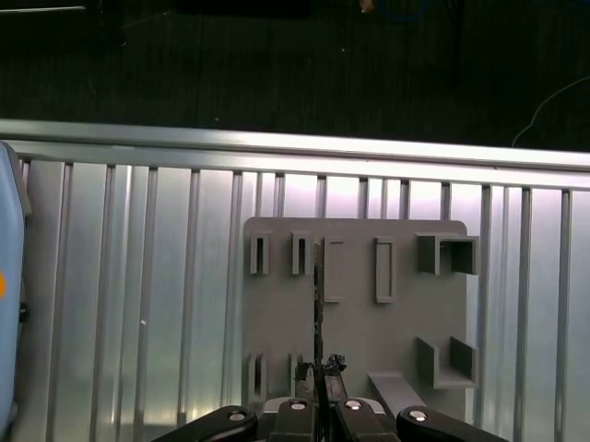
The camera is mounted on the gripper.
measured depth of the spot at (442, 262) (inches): 13.4
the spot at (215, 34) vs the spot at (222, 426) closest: spot at (222, 426)
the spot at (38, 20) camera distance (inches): 44.6
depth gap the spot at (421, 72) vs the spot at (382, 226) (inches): 32.6
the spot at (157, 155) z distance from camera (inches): 13.4
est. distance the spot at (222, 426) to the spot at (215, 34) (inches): 49.4
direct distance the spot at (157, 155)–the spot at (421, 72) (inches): 42.3
